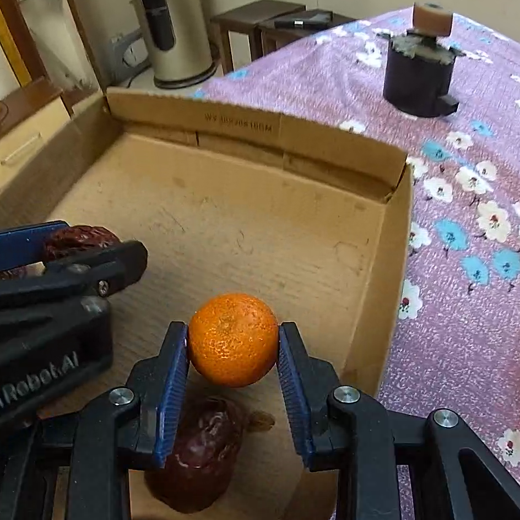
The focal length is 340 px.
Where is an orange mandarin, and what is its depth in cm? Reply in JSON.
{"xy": [232, 340], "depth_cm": 10.5}
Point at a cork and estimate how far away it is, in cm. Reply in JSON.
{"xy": [432, 20], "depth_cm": 17.9}
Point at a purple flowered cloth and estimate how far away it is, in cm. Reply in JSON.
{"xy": [513, 174], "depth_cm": 17.5}
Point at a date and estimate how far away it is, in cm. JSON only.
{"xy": [81, 241], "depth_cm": 13.8}
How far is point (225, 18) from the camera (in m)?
1.18
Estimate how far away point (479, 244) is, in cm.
16.0
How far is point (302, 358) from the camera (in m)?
0.09
